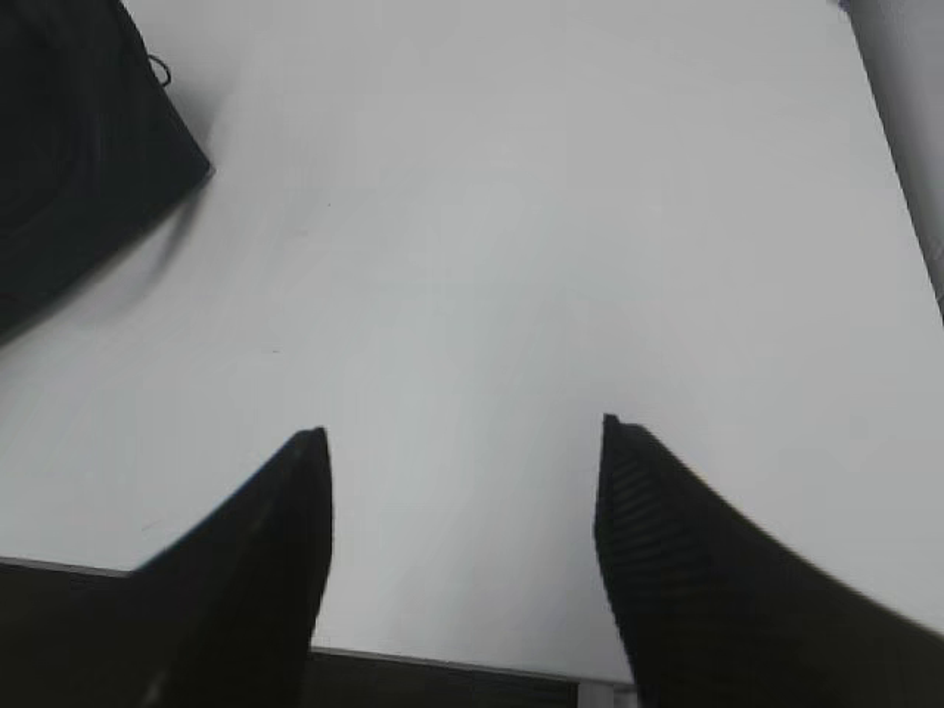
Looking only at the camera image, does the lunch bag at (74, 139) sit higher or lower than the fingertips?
Higher
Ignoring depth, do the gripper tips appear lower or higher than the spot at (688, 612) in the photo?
Higher
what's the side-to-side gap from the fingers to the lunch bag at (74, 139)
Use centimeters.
Left: 21.4 centimeters
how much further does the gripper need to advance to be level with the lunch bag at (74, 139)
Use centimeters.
32.2 centimeters
